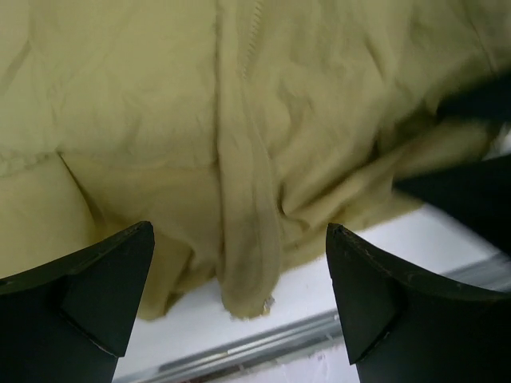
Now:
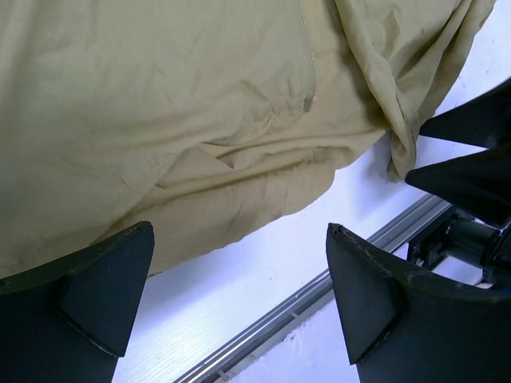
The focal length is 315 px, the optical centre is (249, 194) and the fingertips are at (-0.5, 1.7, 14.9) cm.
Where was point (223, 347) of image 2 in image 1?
[248, 342]
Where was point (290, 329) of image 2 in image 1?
[320, 348]
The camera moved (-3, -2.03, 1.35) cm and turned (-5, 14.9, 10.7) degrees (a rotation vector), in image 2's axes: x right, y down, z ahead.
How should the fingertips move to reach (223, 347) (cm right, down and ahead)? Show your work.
Match in image 1: (248, 342)
Lens distortion: small
With the camera's turn undone = (248, 342) rotated by (5, -14.9, -10.7) degrees = (191, 318)
Shift in x = 191 - 223 = -32 px
Pixels from centre = 191 - 249 = -58 px
Depth = (focal length × move right - pixels from centre × move ahead) / shift = (315 × (-3) - (-58) × 1.35) / (-32) = (-945 - (-78.3)) / (-32) = -866.7 / (-32) = 27.1 cm
Right of the camera = (x - centre x) × depth / focal length = (223 - 249) × 27.1 / 315 = -2.2 cm
Down from the camera = (y - centre y) × depth / focal length = (347 - 194) × 27.1 / 315 = 13.2 cm
From the fingertips = (right, down, depth) - fingertips = (-2.2, 13.2, 27.1) - (-0.5, 1.7, 14.9) = (-1.7, 11.5, 12.2) cm
Is that point where the fingertips would close? no
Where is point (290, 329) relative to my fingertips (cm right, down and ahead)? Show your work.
Match in image 1: (320, 348)
Lens distortion: small
With the camera's turn undone = (320, 348) rotated by (5, -14.9, -10.7) degrees = (259, 304)
Shift in x = 259 - 290 = -31 px
Pixels from centre = 259 - 249 = 10 px
Depth = (focal length × move right - pixels from centre × move ahead) / shift = (315 × (-3) - 10 × 1.35) / (-31) = (-945 - 13.5) / (-31) = -958.5 / (-31) = 30.9 cm
Right of the camera ≈ 4.0 cm
Down from the camera ≈ 13.4 cm
From the fingertips = (right, down, depth) - fingertips = (4.0, 13.4, 30.9) - (-0.5, 1.7, 14.9) = (4.5, 11.7, 16.0) cm
Is that point where the fingertips would close? no
